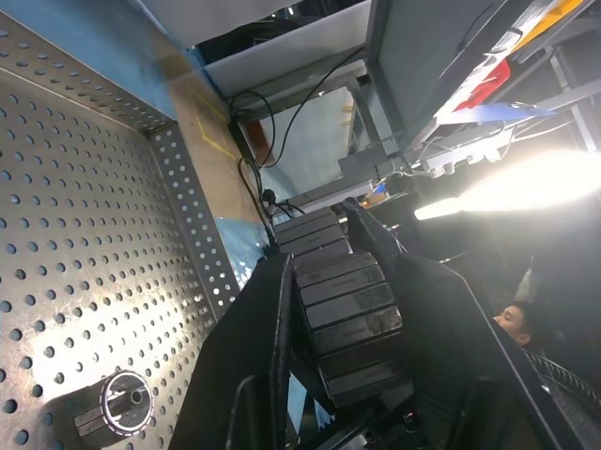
**The spot at <322, 345> and the spot at <458, 112>: which one is nearer to the camera?**
The spot at <322, 345>.

**Based on this photo, what's the distance between the spot at <458, 112> and the spot at <96, 302>?**
77.2 centimeters.

**What is the true 3D distance from the spot at <59, 279> to the spot at <322, 345>?**
19.4 centimeters.

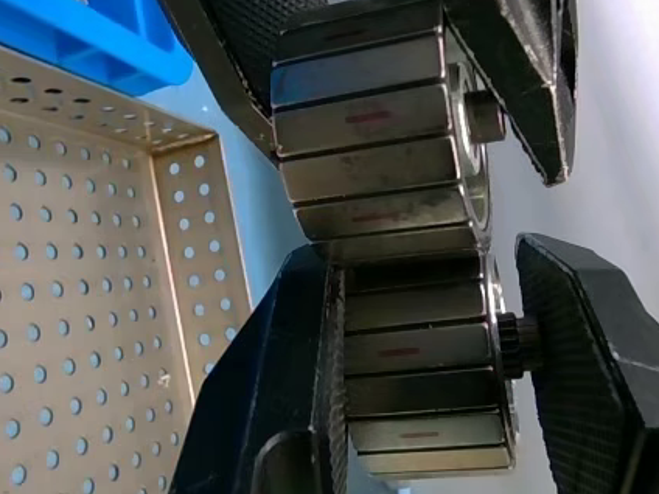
**The spot at <358, 125> and the spot at <56, 61>: which one is nearer to the camera?**
The spot at <358, 125>.

**Based on this photo, what's the distance between the spot at <56, 61> and the spot at <358, 125>?**
18.2 centimeters.

**What is the true 3D distance from the spot at <518, 104> to the spot at <428, 151>?**
1.4 centimeters.

